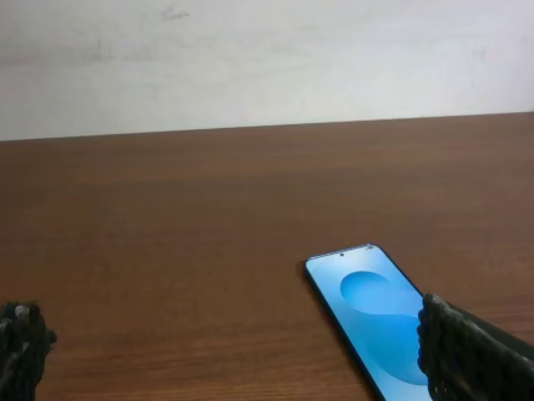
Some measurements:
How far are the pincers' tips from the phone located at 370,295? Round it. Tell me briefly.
The phone located at 370,295 is located 25 centimetres from the end effector's fingertips.
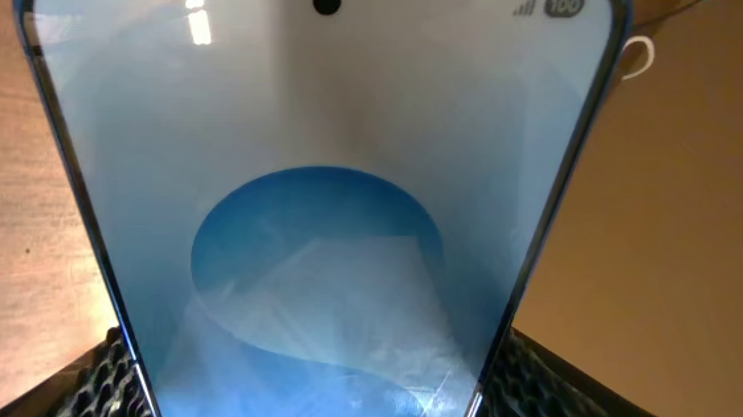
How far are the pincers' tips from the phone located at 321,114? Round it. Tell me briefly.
The phone located at 321,114 is located 6 centimetres from the end effector's fingertips.
